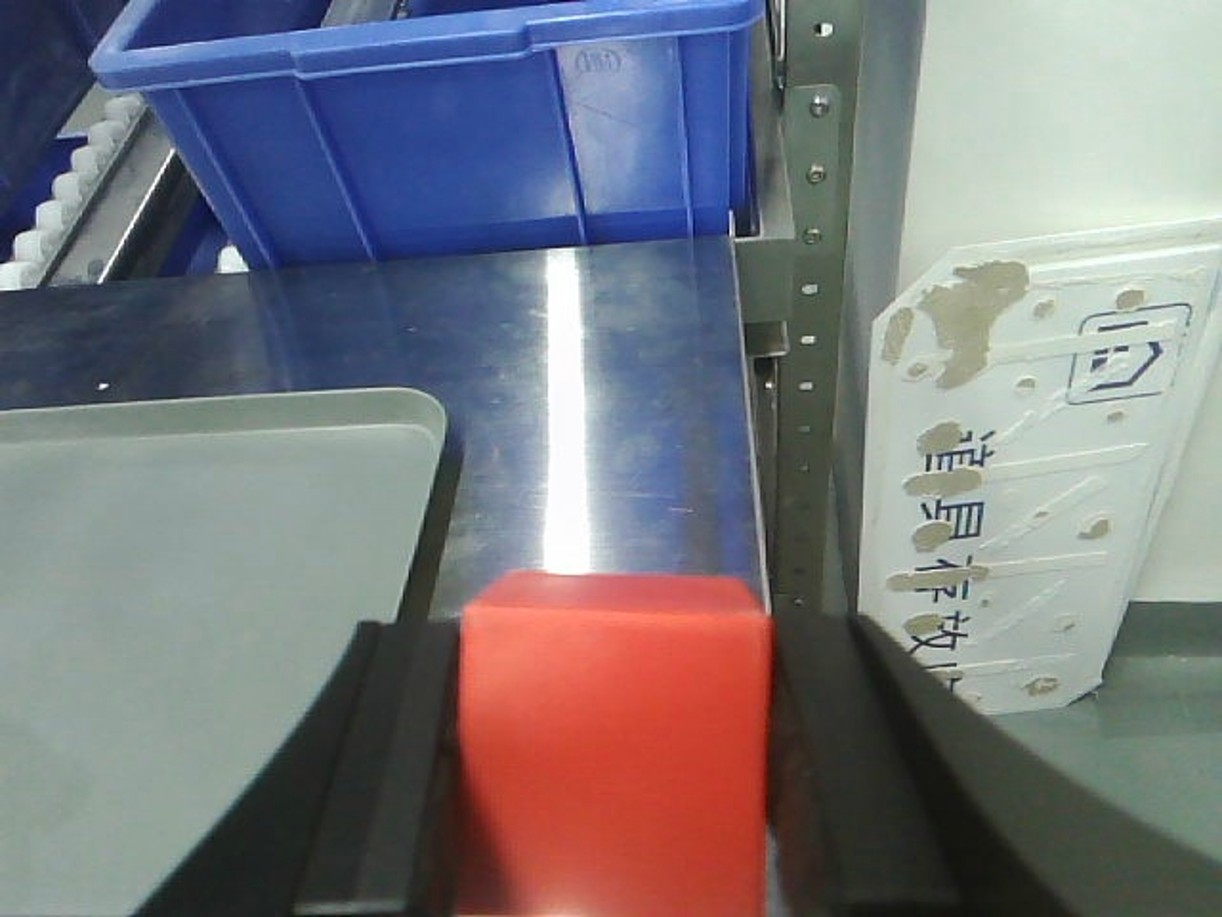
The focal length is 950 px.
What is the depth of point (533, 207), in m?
0.572
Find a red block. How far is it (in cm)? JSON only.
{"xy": [613, 692], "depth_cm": 9.7}
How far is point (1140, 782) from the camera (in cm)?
113.9
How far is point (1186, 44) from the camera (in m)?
0.719
